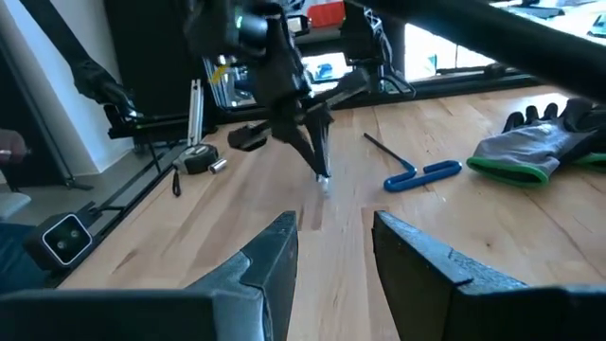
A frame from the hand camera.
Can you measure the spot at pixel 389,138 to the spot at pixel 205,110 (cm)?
approx 41.7 centimetres

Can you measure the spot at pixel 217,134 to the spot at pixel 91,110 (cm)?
approx 242.4 centimetres

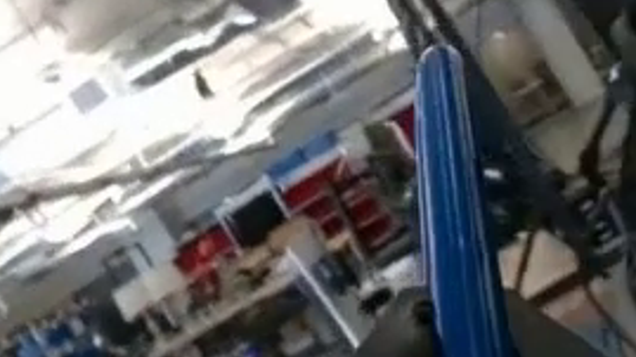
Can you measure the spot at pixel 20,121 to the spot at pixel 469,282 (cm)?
approx 523.6 centimetres

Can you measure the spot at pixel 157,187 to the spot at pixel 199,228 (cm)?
approx 38.5 centimetres

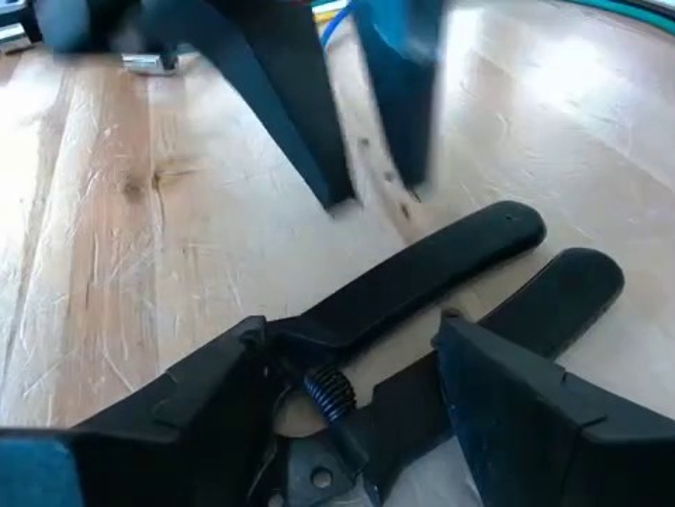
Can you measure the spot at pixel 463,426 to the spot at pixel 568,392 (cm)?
approx 2.8 centimetres

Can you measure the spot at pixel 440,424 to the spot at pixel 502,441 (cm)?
approx 2.9 centimetres

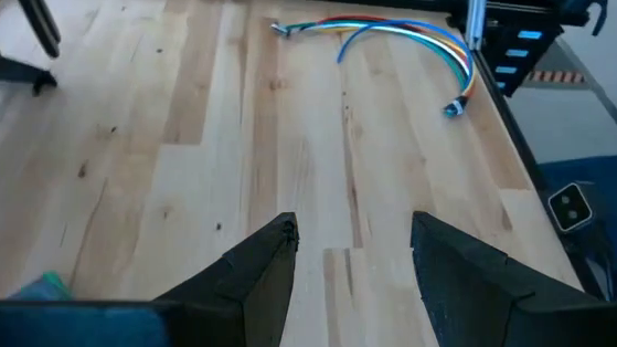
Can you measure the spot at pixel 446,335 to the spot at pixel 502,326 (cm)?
approx 2.6 centimetres

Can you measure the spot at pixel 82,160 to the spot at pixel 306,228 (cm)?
approx 24.7 centimetres

